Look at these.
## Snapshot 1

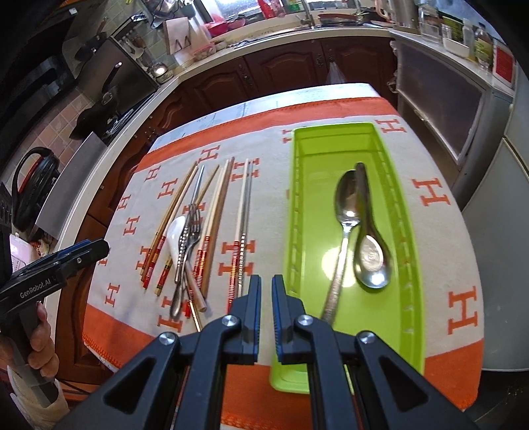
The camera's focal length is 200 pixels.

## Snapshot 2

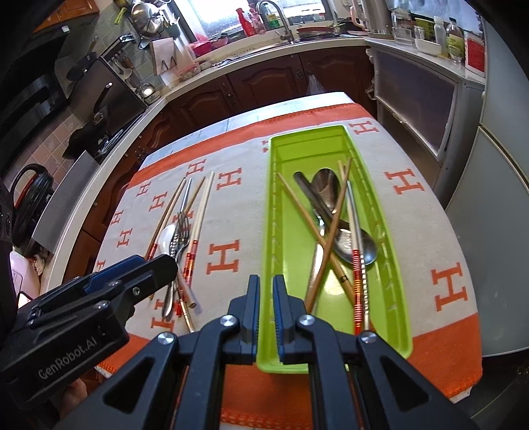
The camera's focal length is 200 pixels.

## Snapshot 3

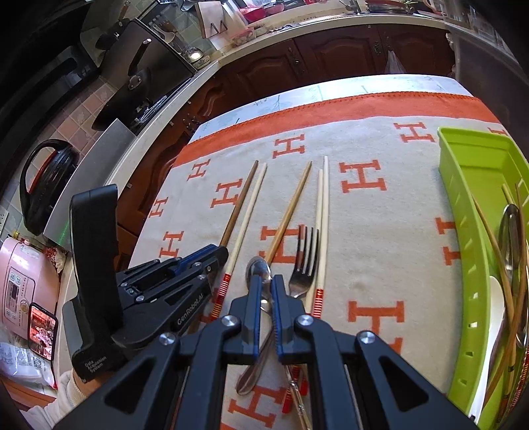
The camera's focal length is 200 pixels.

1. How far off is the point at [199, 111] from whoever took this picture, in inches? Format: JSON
{"value_in": 24.0}
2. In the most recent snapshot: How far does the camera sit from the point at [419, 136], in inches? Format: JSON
{"value_in": 6.9}
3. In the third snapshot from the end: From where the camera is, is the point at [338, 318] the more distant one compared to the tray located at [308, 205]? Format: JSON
{"value": false}
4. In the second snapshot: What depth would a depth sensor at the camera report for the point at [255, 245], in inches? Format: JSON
{"value_in": 9.8}
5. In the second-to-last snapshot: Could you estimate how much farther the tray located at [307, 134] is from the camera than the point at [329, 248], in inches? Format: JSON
{"value_in": 3.3}
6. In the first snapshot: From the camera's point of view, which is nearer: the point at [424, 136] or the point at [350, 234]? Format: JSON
{"value": "point at [350, 234]"}
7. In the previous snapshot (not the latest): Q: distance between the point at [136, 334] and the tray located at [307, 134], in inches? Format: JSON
{"value_in": 15.6}
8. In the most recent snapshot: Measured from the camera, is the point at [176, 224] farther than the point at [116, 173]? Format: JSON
{"value": false}
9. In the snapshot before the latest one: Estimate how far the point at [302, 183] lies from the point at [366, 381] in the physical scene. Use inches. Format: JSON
{"value_in": 7.7}
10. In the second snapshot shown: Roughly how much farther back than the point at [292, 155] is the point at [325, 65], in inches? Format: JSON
{"value_in": 16.1}
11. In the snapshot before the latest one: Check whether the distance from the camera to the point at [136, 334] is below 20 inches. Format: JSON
{"value": true}
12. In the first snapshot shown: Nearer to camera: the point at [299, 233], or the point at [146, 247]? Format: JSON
{"value": "point at [299, 233]"}
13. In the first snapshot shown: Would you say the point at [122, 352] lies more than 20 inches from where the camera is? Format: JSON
{"value": false}
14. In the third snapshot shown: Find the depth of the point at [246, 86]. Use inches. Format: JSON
{"value_in": 31.0}
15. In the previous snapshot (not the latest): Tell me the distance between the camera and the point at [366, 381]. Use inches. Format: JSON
{"value_in": 1.9}
